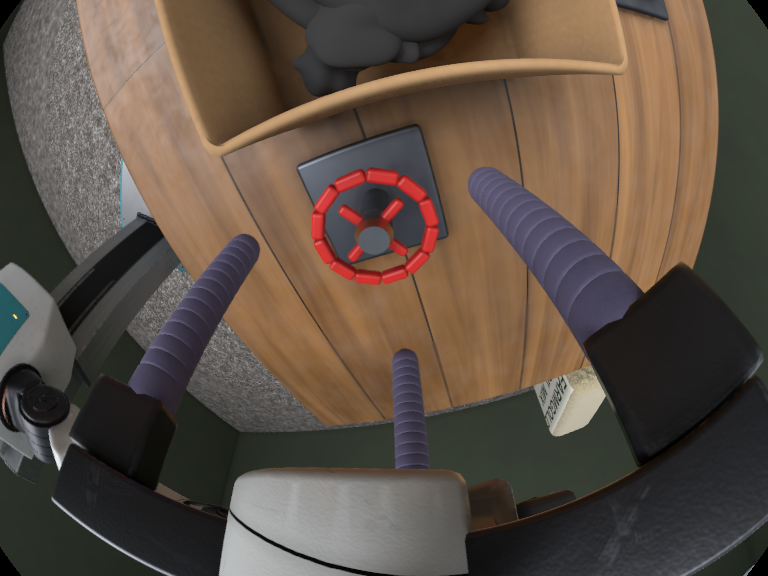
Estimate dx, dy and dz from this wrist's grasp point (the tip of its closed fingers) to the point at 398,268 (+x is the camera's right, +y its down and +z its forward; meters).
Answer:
(0.016, -0.006, 0.081)

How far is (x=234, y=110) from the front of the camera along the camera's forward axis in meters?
0.120

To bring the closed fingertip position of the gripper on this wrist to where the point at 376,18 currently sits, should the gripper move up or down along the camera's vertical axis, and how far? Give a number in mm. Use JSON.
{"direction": "up", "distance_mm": 131}

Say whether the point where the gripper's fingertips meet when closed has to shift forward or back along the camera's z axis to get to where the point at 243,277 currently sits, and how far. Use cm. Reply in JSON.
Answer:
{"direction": "back", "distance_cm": 3.2}

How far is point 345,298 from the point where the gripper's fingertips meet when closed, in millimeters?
203

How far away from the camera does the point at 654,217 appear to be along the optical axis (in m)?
0.255

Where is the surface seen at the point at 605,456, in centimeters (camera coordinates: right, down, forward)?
(156.8, 119.3, 127.4)

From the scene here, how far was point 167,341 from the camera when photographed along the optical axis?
65 mm

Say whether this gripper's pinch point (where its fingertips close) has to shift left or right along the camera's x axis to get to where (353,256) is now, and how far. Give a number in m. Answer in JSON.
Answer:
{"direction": "left", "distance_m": 0.019}

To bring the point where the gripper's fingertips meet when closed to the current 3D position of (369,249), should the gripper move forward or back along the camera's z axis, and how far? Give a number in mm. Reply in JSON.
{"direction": "forward", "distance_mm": 54}

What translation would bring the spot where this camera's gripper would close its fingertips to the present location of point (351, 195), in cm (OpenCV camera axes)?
(-2.6, -7.7, 10.9)

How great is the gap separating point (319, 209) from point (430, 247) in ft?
0.282

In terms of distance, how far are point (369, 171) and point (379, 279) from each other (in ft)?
0.286

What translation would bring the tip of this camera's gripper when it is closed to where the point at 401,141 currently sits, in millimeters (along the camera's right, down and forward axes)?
(19, -117, 79)

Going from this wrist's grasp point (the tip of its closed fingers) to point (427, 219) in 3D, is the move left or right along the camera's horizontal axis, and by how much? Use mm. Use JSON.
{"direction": "right", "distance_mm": 35}

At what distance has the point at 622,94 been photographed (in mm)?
170

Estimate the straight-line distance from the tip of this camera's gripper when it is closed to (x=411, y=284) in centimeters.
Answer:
18.8

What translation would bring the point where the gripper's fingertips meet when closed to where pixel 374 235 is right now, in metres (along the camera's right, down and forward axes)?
(-0.003, -0.026, 0.047)

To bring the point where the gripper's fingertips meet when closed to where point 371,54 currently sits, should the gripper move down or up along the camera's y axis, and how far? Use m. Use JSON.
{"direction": "up", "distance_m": 0.114}

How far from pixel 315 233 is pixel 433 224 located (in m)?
0.086
